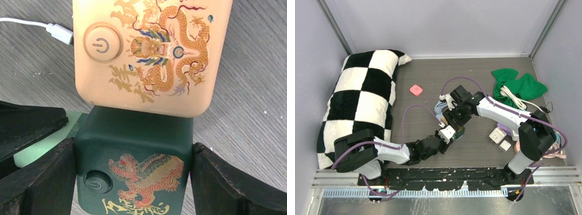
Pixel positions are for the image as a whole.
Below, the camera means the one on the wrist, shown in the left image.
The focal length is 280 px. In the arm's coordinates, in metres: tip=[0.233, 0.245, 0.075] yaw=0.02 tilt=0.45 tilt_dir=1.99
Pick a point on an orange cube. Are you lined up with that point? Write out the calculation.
Orange cube: pixel (152, 35)
Spot straight below the gripper: (134, 147)
Offset right in the picture ≈ 0.011 m
Offset up in the picture ≈ 0.063 m
Picture right, in the arm's axes = (cos(yaw), sin(yaw)) = (cos(0.02), sin(0.02)) = (1.000, 0.020)
Picture up, in the arm's axes = (-sin(yaw), cos(yaw)) = (-0.020, 1.000)
Move = offset right * picture right + offset up * picture up = 0.011 * (1.000, 0.020) + 0.063 * (-0.020, 1.000) = (0.010, 0.063) m
Target = tip + move = (0.233, 0.245) + (0.010, 0.063) = (0.243, 0.308) m
Distance to move = sqrt(0.010^2 + 0.063^2) = 0.064 m
Lined up (within 0.02 m)? 0.064 >= 0.02, so no
